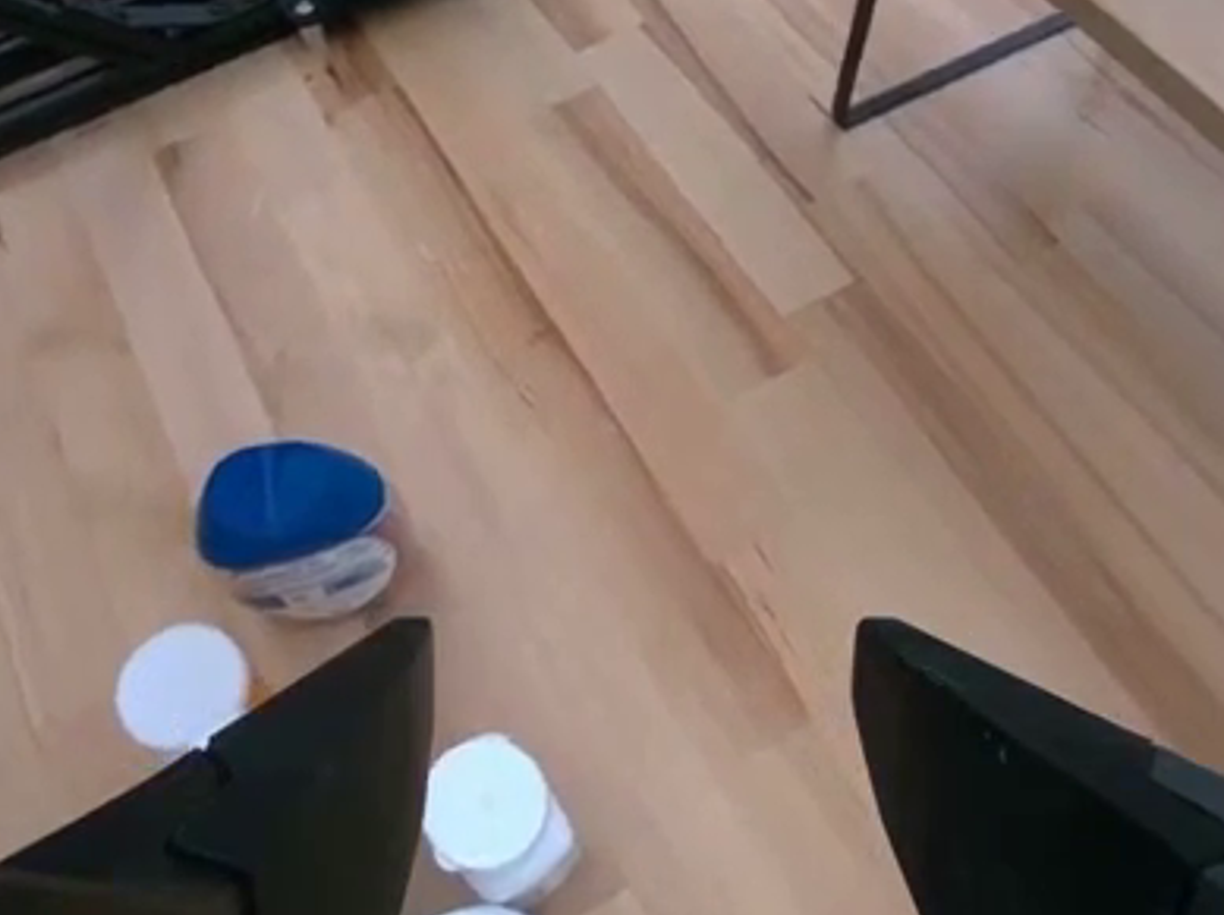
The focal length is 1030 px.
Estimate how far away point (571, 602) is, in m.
0.43
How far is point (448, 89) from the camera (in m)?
0.56
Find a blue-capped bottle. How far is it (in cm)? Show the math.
Position in the image: (297, 501)
Edge pixels: (199, 529), (376, 529)
Apparent span = 376 - 199 = 177 px
Real span ≈ 6.1 cm
Depth = focal length · real span / apparent span = 1030 · 6.1 / 177 = 35.5 cm
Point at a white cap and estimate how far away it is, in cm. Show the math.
Position in the image: (184, 677)
Edge pixels: (127, 731), (235, 644)
Apparent span = √((235 - 127)² + (731 - 644)²) = 139 px
Real span ≈ 4.5 cm
Depth = focal length · real span / apparent span = 1030 · 4.5 / 139 = 33.3 cm
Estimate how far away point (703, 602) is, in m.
0.42
